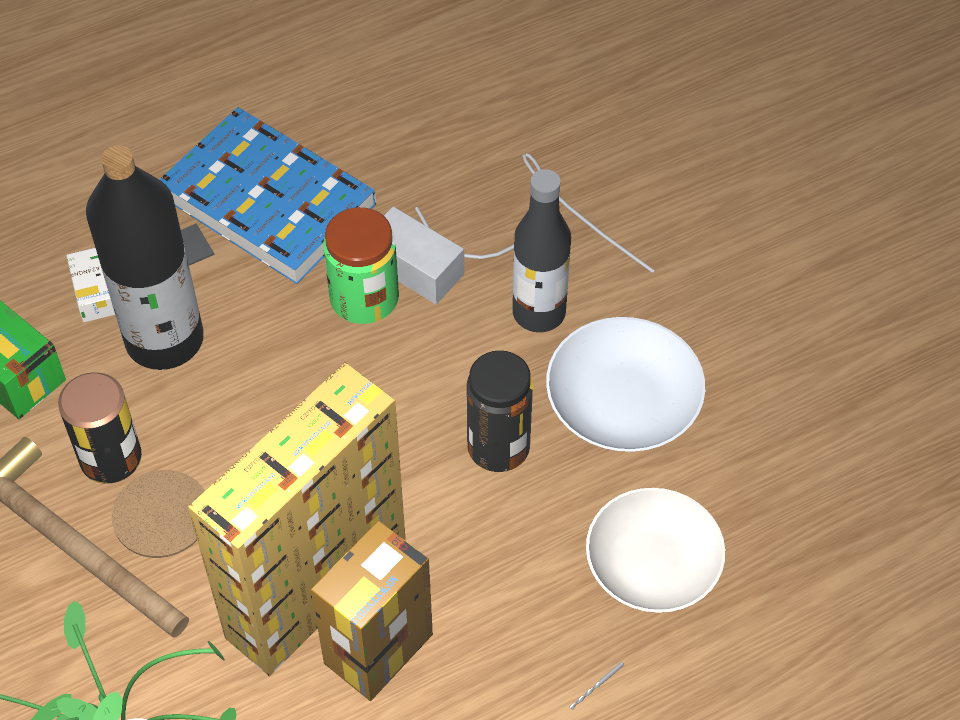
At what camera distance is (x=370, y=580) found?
166.0 centimetres

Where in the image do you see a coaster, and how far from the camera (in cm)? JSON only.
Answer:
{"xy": [156, 513], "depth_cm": 188.5}

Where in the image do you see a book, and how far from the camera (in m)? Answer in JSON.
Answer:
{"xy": [264, 192], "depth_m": 2.085}

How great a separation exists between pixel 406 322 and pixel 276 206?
20.9 cm

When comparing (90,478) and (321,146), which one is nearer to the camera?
(90,478)

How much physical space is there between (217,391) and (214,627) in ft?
0.916

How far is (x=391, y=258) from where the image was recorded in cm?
194.6

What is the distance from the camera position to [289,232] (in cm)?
205.4

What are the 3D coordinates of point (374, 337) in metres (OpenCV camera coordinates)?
(-0.117, -0.025, 2.009)

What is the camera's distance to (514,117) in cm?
218.2

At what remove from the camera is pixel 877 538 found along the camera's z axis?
187.4 cm

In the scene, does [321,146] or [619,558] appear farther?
[321,146]

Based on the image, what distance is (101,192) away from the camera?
1.776 metres

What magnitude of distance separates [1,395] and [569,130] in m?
0.731

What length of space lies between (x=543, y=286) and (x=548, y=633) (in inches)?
14.68

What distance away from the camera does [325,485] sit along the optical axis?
162.7 cm

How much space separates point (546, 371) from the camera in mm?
1985

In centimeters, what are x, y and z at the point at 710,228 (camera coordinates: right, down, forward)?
(26.6, -15.2, 209.2)

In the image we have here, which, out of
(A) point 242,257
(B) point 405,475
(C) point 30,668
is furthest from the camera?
(A) point 242,257
